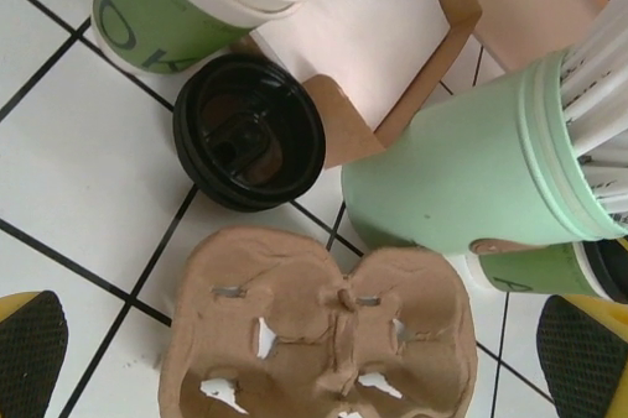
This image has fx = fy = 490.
Cropping away the upper part of the picture bit by bit, which of the brown pulp cup carrier or the pale green cup is the last to remain?
1) the pale green cup 2) the brown pulp cup carrier

2) the brown pulp cup carrier

If this photo is mirrored horizontally, which side of the pale green cup will the brown pulp cup carrier be on, left or right?
1) right 2) left

1) right

If the image is read out row by row starting from the top, is the pale green cup reached after the brown pulp cup carrier?
1) no 2) yes

1) no

On the horizontal interval spanning the centers of the loose black lid and the pale green cup, which end, right or left, is the loose black lid at?
1) left 2) right

1) left

